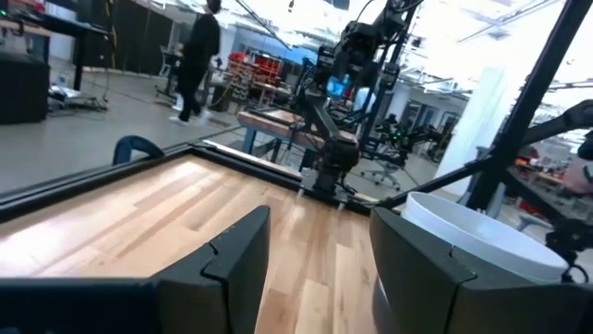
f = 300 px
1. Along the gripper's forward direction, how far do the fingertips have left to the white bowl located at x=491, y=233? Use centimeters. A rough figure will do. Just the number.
21
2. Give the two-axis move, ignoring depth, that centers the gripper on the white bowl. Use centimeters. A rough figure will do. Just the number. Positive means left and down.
[-22, 14]
